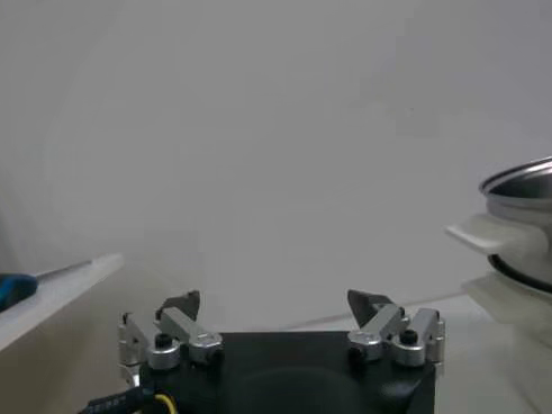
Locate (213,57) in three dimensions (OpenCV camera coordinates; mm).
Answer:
(-103, -242, 597)

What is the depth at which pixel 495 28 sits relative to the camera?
22.95 inches

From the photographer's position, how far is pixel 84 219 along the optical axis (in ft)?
2.07

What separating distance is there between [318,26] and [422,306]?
48.4 centimetres

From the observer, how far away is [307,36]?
1.937 ft

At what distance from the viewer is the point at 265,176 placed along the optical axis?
2.029 feet

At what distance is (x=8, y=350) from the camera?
0.67 meters

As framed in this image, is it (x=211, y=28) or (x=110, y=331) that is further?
(x=110, y=331)

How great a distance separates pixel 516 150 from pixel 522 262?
1.228 ft

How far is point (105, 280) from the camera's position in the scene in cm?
64.5

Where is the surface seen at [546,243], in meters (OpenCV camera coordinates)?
(0.197, 0.027, 0.277)

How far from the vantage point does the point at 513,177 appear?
405 millimetres

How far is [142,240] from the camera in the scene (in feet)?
2.08

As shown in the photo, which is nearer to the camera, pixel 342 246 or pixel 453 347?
pixel 453 347

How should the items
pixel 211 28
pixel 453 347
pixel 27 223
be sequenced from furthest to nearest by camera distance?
1. pixel 27 223
2. pixel 211 28
3. pixel 453 347

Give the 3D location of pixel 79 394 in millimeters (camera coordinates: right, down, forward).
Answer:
(-376, 357, 676)

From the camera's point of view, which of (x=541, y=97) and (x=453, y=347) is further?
(x=541, y=97)

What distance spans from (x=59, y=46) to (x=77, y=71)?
51mm

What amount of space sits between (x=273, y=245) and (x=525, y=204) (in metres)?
0.40

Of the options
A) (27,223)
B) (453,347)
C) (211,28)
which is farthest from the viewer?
(27,223)

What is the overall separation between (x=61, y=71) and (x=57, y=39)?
0.169 feet

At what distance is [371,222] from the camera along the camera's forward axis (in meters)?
0.63

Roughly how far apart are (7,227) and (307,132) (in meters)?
0.56
